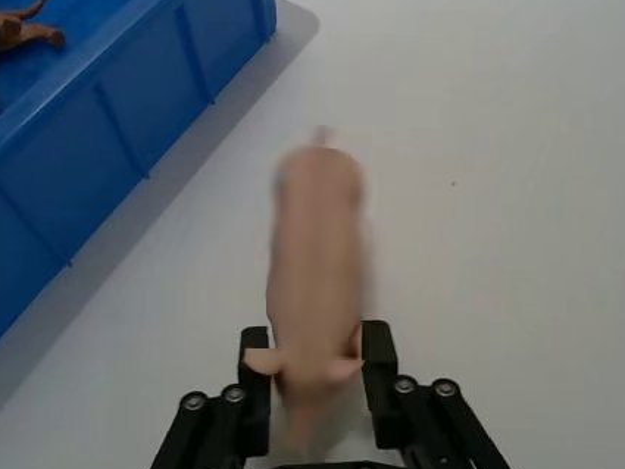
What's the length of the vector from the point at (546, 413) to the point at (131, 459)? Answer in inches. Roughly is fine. 5
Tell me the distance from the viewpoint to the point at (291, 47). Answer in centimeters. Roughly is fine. 28
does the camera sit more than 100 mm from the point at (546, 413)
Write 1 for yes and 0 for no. 1
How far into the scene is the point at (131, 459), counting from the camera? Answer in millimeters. 183
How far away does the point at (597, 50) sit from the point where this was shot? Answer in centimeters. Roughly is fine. 27
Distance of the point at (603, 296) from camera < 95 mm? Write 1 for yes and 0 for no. 0
